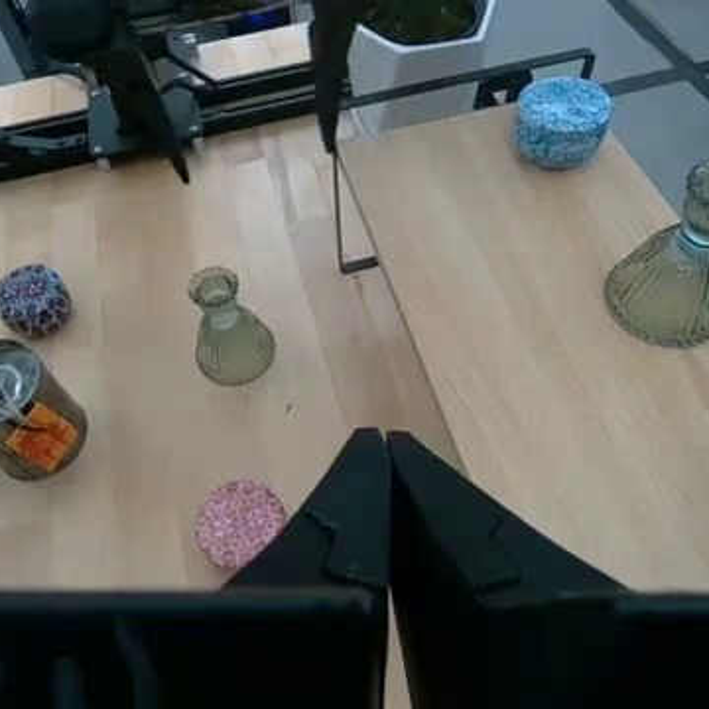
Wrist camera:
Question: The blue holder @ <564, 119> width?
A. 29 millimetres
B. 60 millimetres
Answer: B. 60 millimetres

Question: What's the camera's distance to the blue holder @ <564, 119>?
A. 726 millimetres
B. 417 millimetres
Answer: B. 417 millimetres

